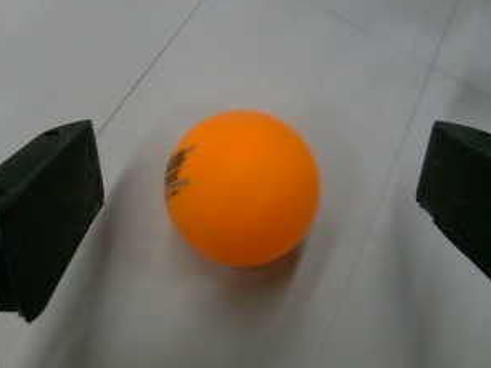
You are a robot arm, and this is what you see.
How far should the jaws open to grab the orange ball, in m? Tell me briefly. roughly 0.038 m
